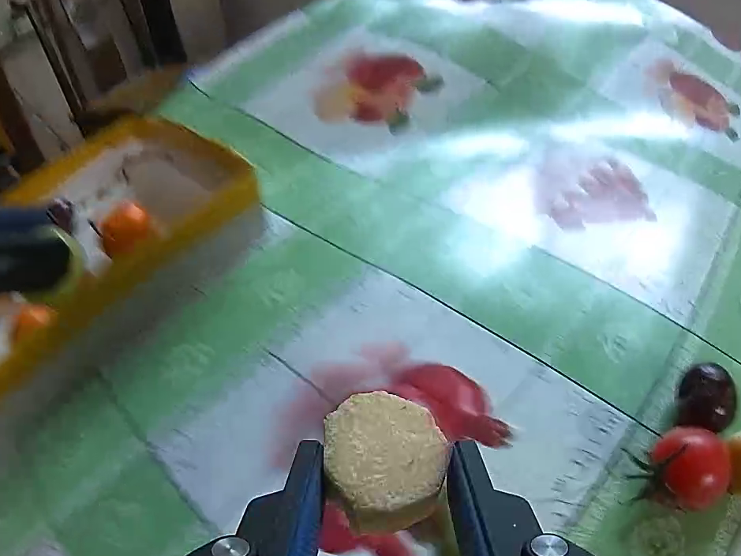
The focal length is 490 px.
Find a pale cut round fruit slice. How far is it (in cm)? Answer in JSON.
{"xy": [384, 443], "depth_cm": 11.4}
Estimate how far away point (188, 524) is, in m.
0.165
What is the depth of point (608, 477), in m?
0.159
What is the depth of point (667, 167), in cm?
27.7
